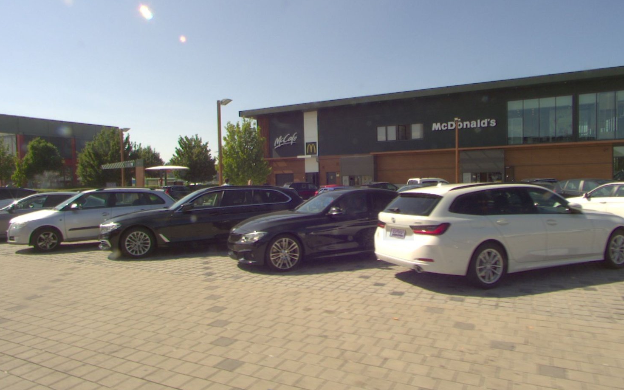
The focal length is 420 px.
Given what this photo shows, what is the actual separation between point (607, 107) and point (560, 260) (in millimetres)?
33682

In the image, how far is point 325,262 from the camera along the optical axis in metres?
8.20

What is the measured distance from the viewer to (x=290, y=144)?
152 feet

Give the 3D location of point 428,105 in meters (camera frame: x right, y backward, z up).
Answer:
(10.96, -38.93, 8.10)

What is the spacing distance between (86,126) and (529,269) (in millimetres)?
81825

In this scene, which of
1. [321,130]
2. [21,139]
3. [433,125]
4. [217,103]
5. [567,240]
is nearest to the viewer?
[567,240]

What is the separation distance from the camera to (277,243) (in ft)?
23.8

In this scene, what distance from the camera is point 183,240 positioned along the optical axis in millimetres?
9386

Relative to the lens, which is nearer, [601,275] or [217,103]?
[601,275]

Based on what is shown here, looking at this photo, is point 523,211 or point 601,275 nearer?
point 523,211

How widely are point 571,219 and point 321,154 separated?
126 ft

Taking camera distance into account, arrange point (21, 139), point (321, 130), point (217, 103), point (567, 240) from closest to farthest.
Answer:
point (567, 240), point (217, 103), point (321, 130), point (21, 139)

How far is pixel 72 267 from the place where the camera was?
325 inches

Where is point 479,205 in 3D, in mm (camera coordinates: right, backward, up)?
(2463, -6076, -151)

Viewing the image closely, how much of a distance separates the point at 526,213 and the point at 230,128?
19.2 meters

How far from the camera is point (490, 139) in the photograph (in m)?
36.4

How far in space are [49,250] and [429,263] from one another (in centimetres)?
937

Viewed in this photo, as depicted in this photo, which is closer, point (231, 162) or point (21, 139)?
point (231, 162)

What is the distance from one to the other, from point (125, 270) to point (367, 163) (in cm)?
3458

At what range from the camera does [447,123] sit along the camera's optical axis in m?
38.1

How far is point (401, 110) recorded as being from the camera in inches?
1581

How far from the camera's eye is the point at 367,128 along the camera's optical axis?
41848 mm

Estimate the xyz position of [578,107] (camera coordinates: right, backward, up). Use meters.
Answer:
(21.57, -33.24, 6.84)
